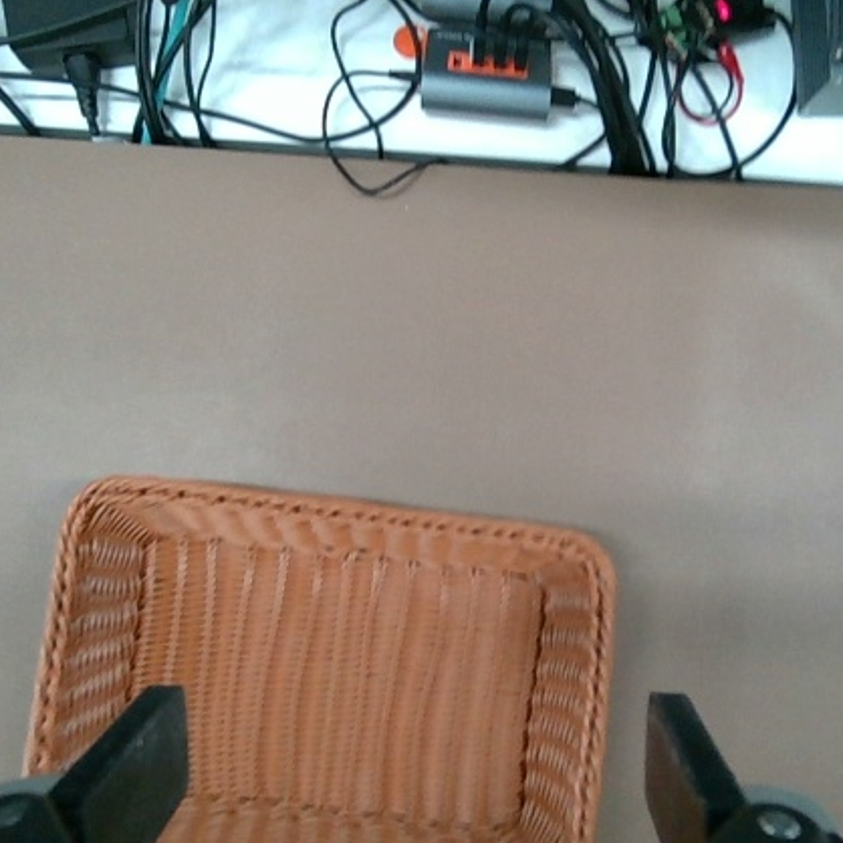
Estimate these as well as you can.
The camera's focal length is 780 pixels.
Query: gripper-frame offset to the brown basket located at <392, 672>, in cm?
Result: You'd move 4.2 centimetres left, 12.8 centimetres down and 35.9 centimetres forward.
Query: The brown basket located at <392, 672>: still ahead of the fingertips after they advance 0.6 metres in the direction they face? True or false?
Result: False.
